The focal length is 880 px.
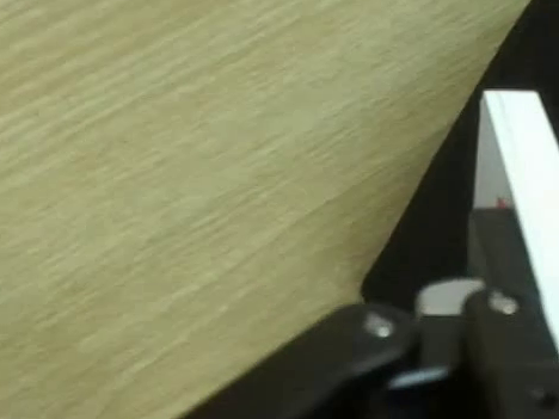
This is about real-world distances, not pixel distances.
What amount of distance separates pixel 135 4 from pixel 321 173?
92 mm

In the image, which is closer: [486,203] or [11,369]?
[486,203]

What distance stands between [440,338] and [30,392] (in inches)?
10.05

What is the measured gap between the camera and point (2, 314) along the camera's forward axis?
0.334m

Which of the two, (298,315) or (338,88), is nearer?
(338,88)

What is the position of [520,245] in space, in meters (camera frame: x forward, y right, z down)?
(0.146, 0.041, 0.006)

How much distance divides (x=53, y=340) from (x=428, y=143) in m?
0.159

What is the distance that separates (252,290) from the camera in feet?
1.147

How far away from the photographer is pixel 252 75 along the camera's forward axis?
0.313 m

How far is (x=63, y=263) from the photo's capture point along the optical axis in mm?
330

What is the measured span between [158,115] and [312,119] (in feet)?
0.182

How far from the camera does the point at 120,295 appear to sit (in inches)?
13.38

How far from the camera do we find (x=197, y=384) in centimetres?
36.3

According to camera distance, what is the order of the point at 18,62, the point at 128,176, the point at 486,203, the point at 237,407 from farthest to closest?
the point at 128,176 > the point at 18,62 > the point at 486,203 > the point at 237,407

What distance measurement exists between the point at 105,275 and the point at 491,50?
0.167 metres

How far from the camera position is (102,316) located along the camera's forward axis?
1.120ft

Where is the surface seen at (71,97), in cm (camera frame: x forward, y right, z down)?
(30.5, -6.9, -3.8)

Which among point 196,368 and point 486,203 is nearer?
point 486,203

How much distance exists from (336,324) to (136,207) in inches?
8.38

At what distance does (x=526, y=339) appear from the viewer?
115 millimetres

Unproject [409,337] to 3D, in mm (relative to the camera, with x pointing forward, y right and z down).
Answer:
(118, 18, 17)

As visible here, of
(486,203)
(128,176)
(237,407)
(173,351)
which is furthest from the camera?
(173,351)

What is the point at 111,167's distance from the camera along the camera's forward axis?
12.53 inches
